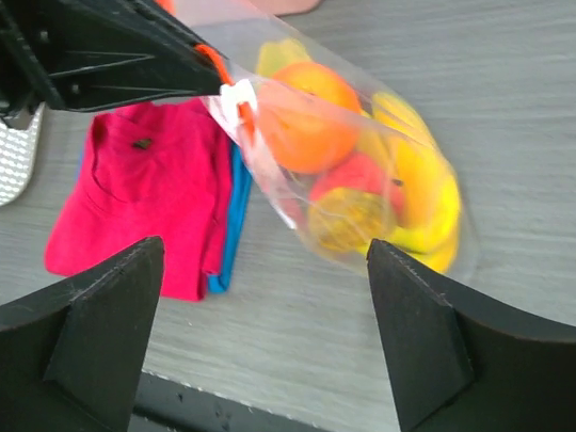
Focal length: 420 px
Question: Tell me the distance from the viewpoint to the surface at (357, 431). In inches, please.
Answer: 13.8 inches

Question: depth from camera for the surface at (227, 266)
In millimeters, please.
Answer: 417 millimeters

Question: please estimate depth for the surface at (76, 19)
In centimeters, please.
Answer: 16.3 centimeters

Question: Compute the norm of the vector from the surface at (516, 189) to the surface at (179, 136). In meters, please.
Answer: 0.330 meters

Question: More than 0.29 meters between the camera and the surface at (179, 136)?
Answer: yes

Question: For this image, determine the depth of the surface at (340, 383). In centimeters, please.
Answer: 36.4 centimeters

